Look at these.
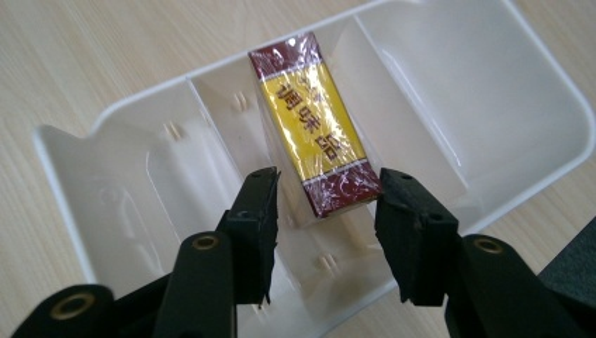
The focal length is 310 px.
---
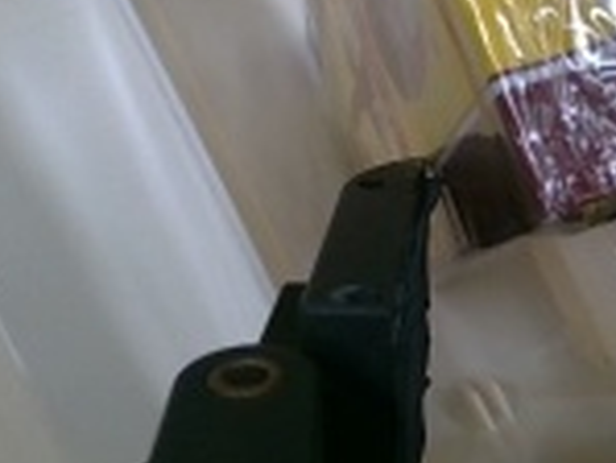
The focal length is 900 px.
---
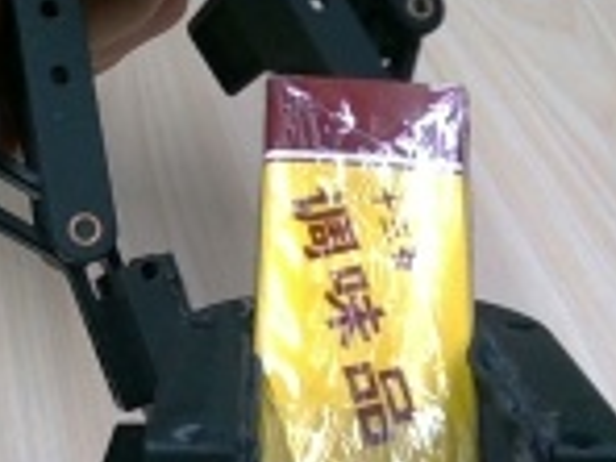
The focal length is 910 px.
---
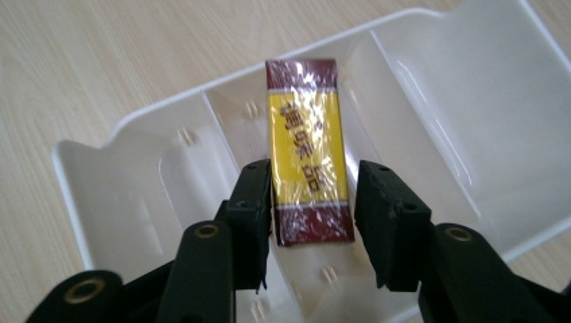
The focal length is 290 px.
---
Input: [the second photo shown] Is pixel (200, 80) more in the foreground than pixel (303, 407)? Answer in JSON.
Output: {"answer": false}
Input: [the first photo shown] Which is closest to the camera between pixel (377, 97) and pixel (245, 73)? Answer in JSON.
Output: {"answer": "pixel (245, 73)"}
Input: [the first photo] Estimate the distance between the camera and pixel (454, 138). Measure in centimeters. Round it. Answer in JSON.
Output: {"answer_cm": 23}
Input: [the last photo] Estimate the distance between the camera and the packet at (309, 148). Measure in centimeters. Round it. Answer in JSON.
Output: {"answer_cm": 9}
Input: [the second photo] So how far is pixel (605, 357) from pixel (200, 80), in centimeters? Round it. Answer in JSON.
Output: {"answer_cm": 10}
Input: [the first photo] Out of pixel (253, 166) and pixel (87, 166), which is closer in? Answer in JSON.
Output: {"answer": "pixel (87, 166)"}
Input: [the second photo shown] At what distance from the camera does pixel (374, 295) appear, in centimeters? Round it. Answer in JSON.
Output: {"answer_cm": 8}
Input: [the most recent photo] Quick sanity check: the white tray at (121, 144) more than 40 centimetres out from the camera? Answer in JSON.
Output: {"answer": false}
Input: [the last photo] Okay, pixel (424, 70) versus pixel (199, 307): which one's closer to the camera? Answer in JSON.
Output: {"answer": "pixel (199, 307)"}
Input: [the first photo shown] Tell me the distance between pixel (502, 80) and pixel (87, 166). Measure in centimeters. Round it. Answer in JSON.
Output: {"answer_cm": 23}
